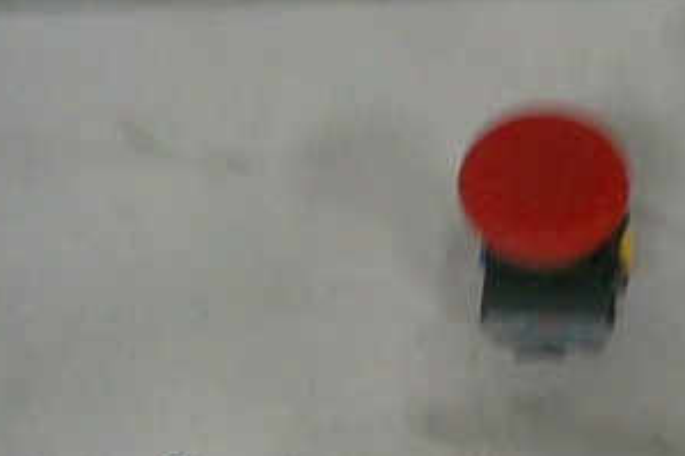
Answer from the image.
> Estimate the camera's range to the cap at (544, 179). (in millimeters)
202
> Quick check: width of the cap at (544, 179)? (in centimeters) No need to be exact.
4
